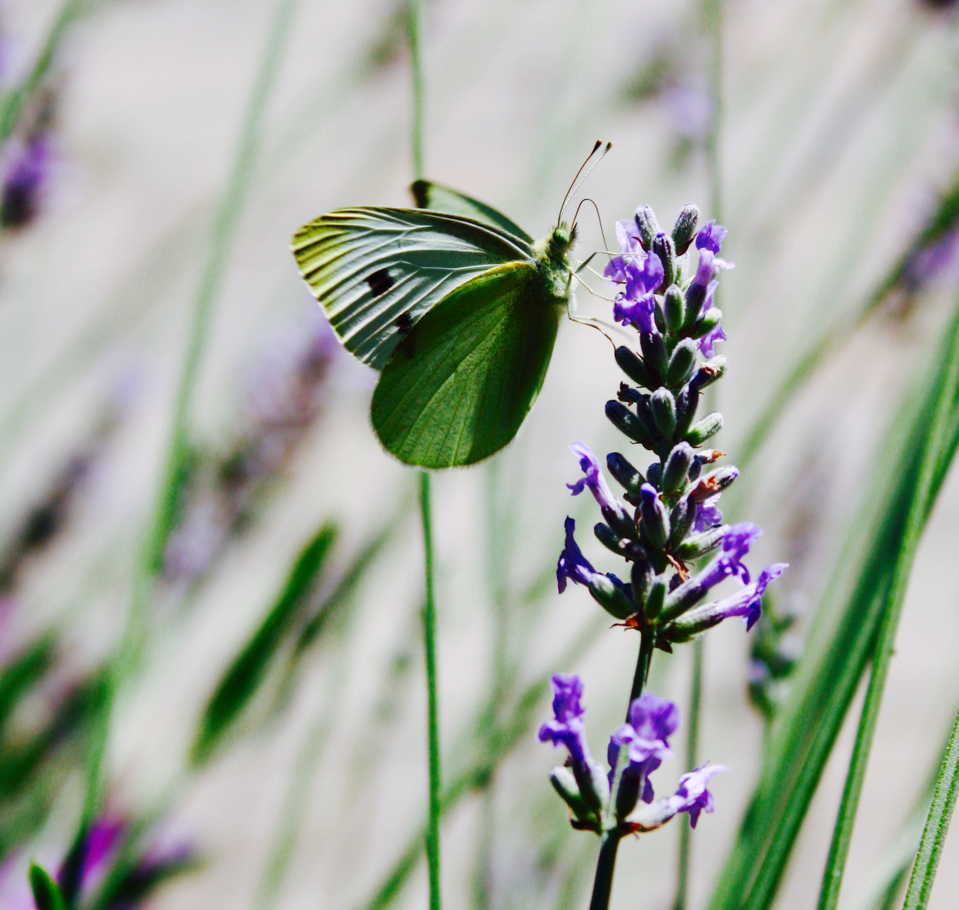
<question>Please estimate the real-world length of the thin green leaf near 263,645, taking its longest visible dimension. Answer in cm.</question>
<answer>3.1</answer>
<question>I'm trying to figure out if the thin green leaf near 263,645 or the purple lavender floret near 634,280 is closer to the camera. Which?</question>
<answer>purple lavender floret</answer>
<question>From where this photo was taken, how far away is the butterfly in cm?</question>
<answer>15.1</answer>
